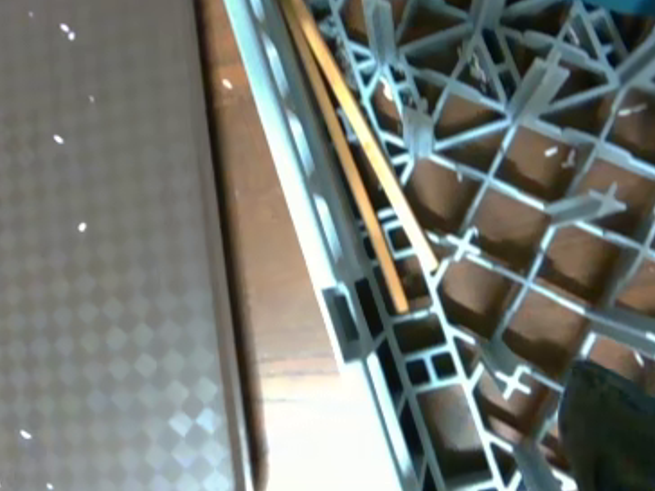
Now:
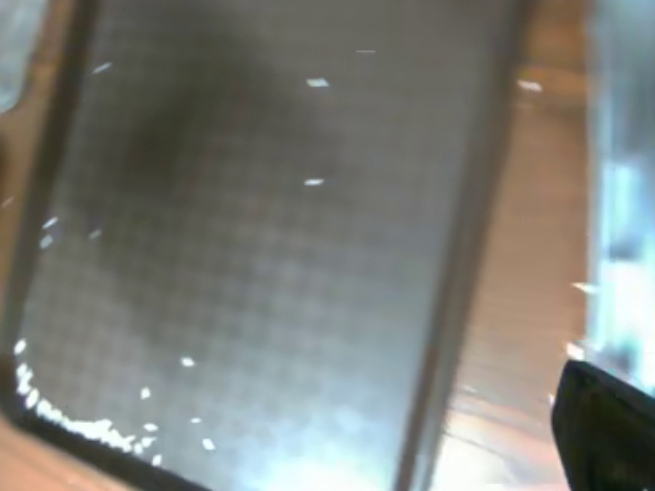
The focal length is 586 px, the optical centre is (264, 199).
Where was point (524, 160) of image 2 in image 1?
[242, 146]
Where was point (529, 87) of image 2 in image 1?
[224, 85]
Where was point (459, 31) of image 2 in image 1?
[157, 57]
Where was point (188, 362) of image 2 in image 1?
[26, 434]
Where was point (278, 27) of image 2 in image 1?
[9, 101]
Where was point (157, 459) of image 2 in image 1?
out of view
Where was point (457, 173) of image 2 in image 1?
[194, 175]
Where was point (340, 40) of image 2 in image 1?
[65, 95]
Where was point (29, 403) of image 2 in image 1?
out of view
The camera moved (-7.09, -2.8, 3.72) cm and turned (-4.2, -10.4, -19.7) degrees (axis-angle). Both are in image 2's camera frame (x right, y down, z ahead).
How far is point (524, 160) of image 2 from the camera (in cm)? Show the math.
Match in image 1: (242, 146)
Lens distortion: small
Without the rotation = (242, 146) rotated by (4.2, 10.4, 19.7) degrees = (374, 116)
Disparity in x = 374 - 524 = -150 px
Pixels from centre = 374 - 264 = 110 px
Depth = (focal length * move right - pixels from centre * move ahead) / disparity = (586 * (-7.09) - 110 * 3.72) / (-150) = (-4154.74 - 409.2) / (-150) = -4563.94 / (-150) = 30.4 cm
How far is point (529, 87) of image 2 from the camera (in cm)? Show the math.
Match in image 1: (224, 85)
Lens distortion: small
Without the rotation = (224, 85) rotated by (4.2, 10.4, 19.7) degrees = (378, 50)
Disparity in x = 378 - 529 = -151 px
Pixels from centre = 378 - 264 = 114 px
Depth = (focal length * move right - pixels from centre * move ahead) / disparity = (586 * (-7.09) - 114 * 3.72) / (-151) = (-4154.74 - 424.08) / (-151) = -4578.82 / (-151) = 30.3 cm
